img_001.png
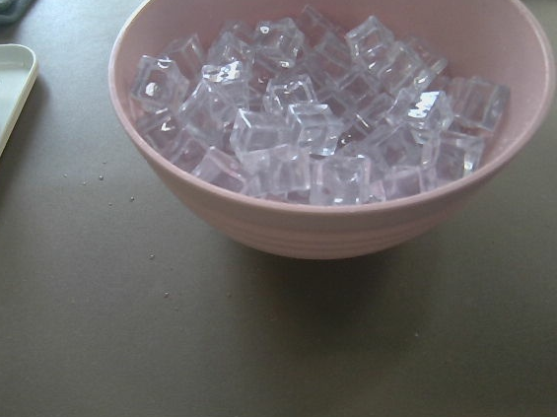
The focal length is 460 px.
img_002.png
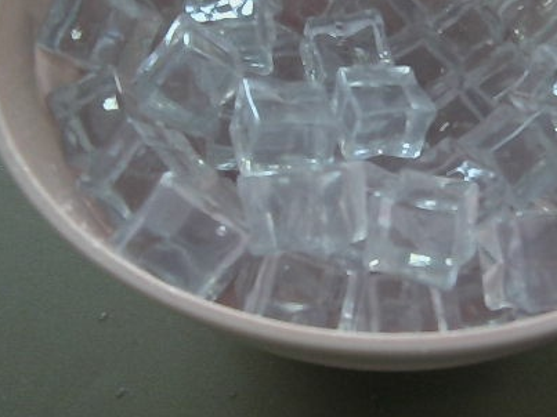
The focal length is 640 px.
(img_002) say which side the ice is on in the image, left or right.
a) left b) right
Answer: b
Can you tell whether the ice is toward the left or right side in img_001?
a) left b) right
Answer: a
